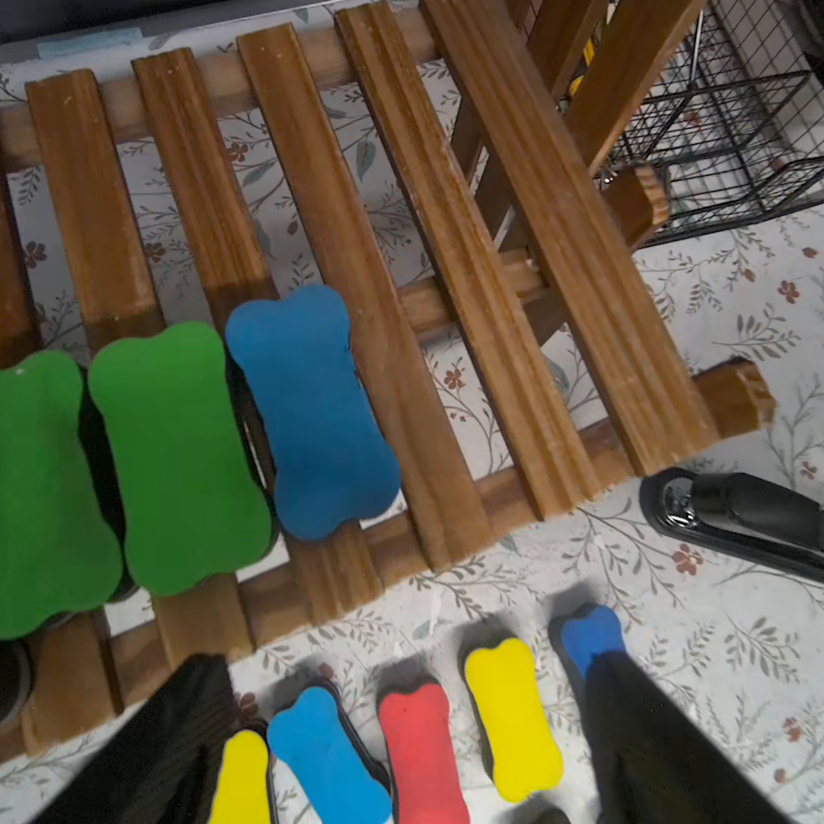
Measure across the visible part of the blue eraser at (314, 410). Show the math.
Actual size ~ 6.7 cm
Edge pixels: (282, 300), (346, 520)
Apparent size = sqrt((346 - 282)**2 + (520 - 300)**2) = 229 px
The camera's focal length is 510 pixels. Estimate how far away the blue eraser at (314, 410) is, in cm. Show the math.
Distance from the camera = focal length * actual size / apparent size = 510 * 6.7 / 229 = 14.9 cm
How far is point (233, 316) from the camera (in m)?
0.16
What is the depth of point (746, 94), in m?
0.42
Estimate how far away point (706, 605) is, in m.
0.32
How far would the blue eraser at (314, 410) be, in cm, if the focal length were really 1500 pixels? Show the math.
Distance from the camera = focal length * actual size / apparent size = 1500 * 6.7 / 229 = 43.9 cm
